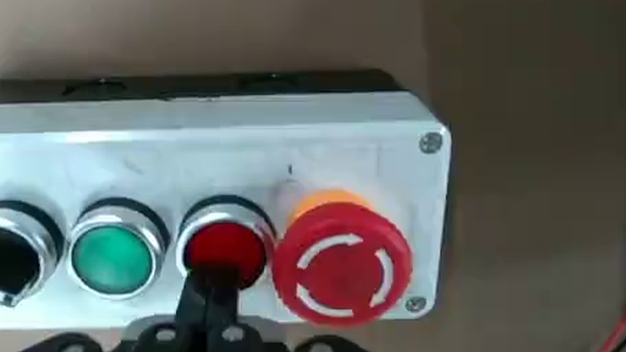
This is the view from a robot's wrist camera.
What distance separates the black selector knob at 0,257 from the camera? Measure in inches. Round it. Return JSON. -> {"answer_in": 6}
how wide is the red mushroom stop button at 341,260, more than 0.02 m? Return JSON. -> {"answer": true}
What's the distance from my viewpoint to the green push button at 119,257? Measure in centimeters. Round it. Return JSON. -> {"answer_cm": 16}
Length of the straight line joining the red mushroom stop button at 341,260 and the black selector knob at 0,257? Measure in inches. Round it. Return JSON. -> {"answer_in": 4}
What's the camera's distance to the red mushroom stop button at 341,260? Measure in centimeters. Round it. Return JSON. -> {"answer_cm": 15}
